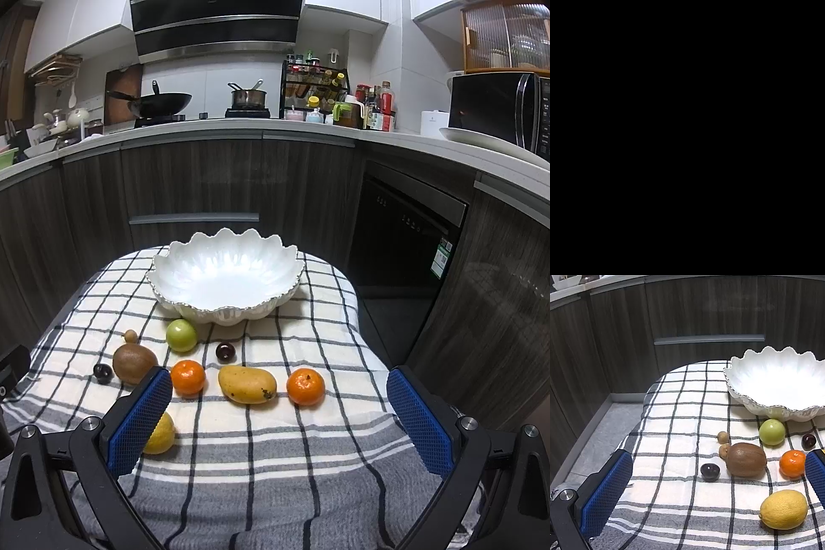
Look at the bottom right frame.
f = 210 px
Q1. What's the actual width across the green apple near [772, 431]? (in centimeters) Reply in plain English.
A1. Around 4.8cm, I'd say.

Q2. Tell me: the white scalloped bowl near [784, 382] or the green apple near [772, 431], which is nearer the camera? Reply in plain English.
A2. The green apple, I think.

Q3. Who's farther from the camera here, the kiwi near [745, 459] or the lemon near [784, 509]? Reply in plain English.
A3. Probably the kiwi.

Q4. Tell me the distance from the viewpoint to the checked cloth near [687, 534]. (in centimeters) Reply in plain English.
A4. 23.0cm or so.

